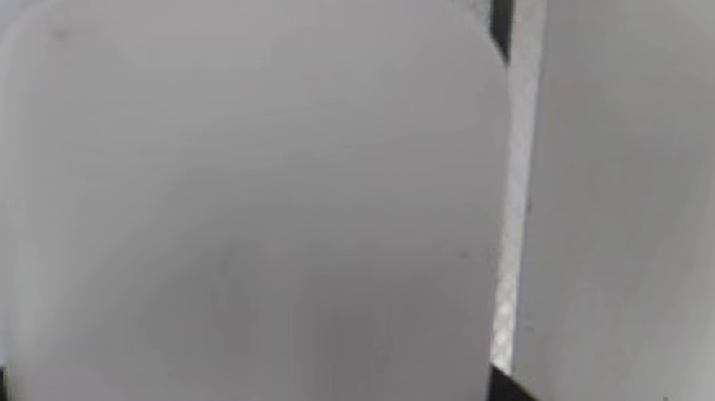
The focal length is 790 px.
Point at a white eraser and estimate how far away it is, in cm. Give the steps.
Pixel: (245, 241)
Edges: (4, 320), (490, 320)
Apparent span = 490 - 4 = 486 px
Real span ≈ 5.9 cm
Distance = focal length · real span / apparent span = 790 · 5.9 / 486 = 9.6 cm
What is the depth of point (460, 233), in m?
0.093
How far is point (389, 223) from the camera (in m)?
0.092
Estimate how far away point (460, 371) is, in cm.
9.9
